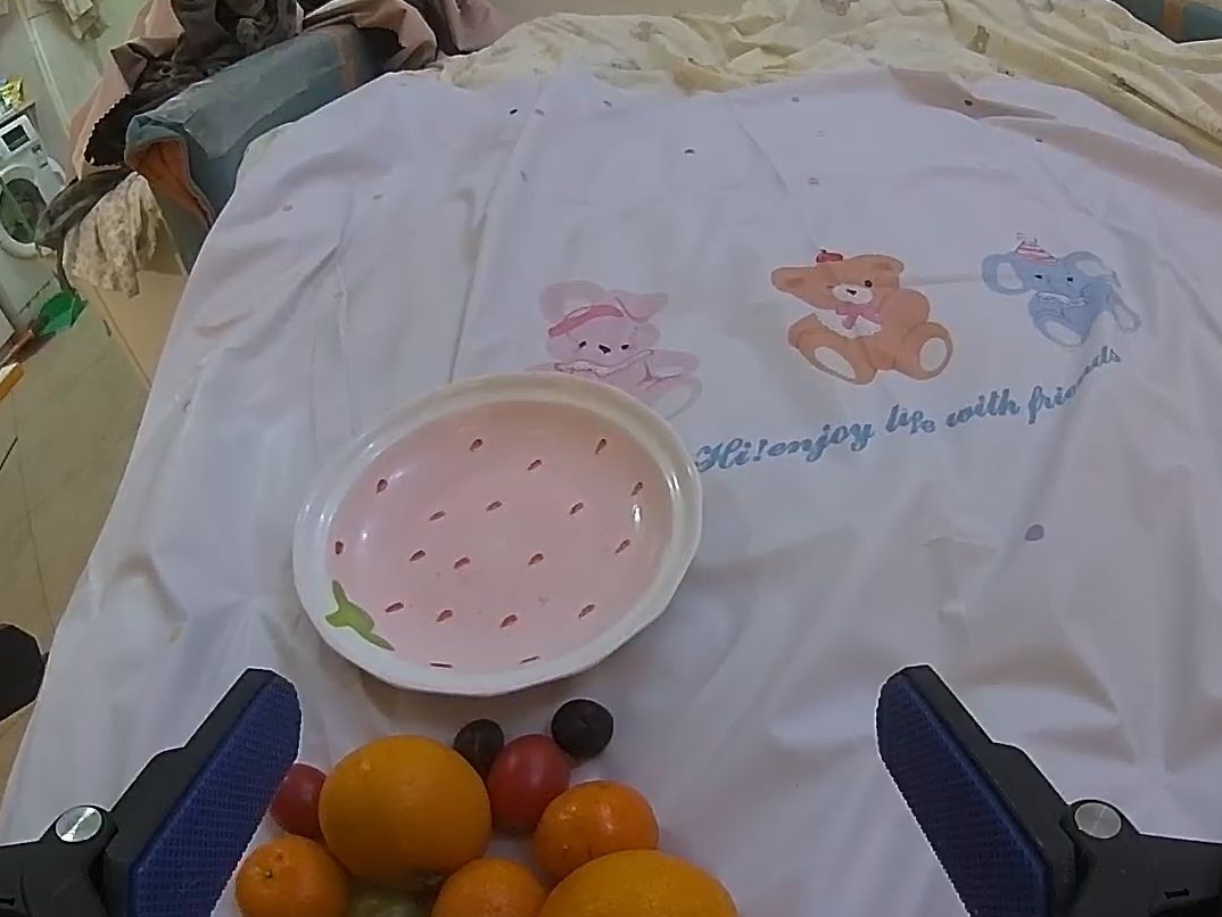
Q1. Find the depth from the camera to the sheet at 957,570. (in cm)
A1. 28.3cm

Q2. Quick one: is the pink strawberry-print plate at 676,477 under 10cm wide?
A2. no

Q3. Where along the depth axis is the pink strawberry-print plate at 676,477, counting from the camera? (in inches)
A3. 13.4in

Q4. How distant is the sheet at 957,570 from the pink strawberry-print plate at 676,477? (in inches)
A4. 5.6in

